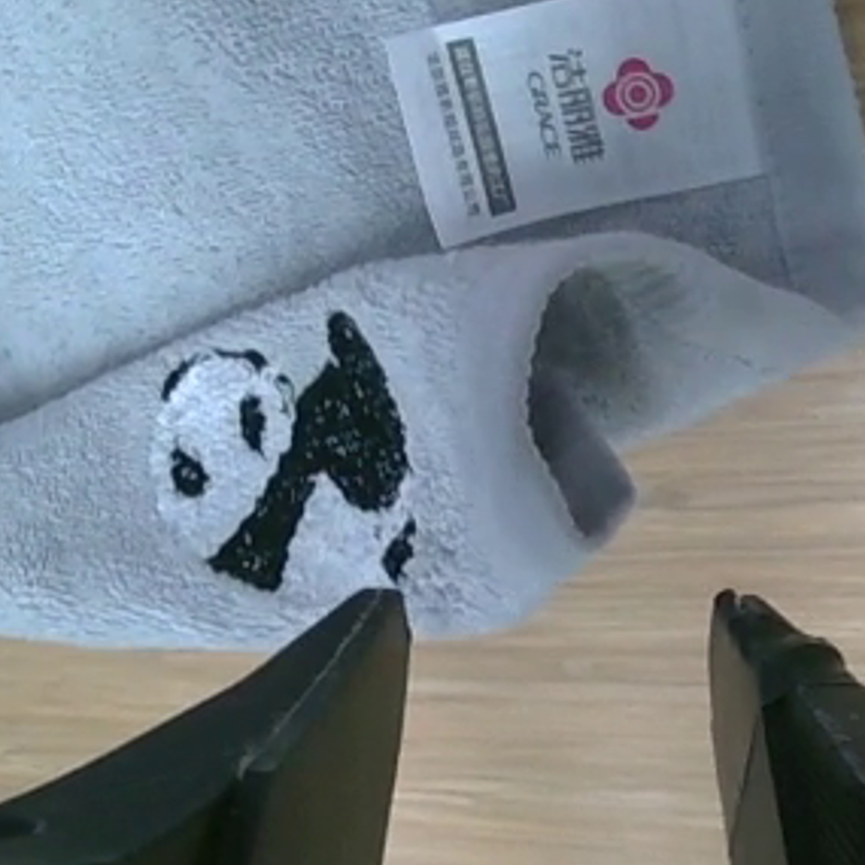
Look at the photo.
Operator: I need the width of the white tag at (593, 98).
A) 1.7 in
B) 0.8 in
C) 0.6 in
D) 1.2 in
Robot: D
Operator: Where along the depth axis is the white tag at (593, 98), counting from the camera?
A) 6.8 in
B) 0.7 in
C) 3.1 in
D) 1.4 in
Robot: A
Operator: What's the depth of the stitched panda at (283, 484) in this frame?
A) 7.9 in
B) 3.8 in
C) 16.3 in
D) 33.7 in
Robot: A
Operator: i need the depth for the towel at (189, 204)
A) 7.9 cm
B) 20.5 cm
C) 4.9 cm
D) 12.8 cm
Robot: B
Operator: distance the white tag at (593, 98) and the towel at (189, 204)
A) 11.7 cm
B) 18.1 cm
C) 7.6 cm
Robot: C
